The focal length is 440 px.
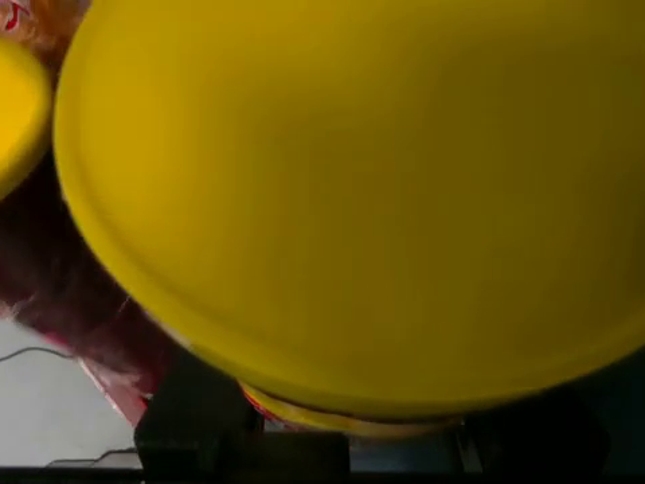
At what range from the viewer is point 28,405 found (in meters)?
1.192

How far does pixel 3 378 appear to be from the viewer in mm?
1222

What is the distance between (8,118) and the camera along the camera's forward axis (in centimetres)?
9.5

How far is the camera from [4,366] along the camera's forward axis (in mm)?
1234

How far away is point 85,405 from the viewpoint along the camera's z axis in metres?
1.175

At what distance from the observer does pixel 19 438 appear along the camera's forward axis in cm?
115.8

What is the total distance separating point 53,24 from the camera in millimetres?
352

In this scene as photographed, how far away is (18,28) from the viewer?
1.125ft

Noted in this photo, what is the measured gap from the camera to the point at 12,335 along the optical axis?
126.1cm
